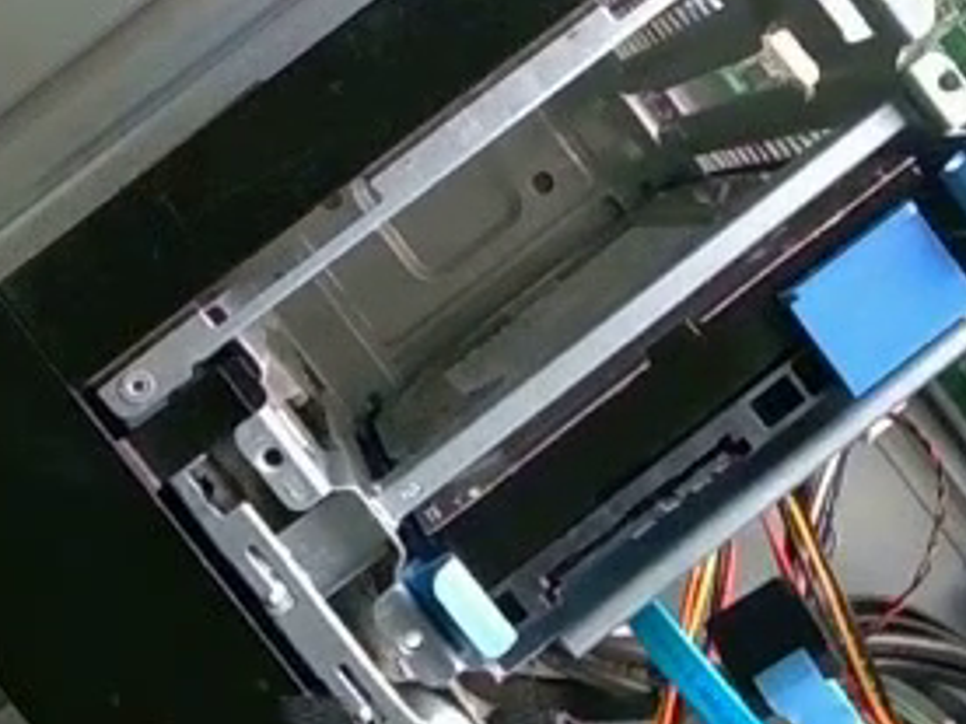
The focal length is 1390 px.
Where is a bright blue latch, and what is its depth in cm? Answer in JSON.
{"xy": [866, 302], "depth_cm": 22.0}
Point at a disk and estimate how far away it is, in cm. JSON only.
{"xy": [628, 452], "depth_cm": 22.3}
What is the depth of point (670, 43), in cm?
31.4
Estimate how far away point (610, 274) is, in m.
0.293
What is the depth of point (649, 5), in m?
0.209
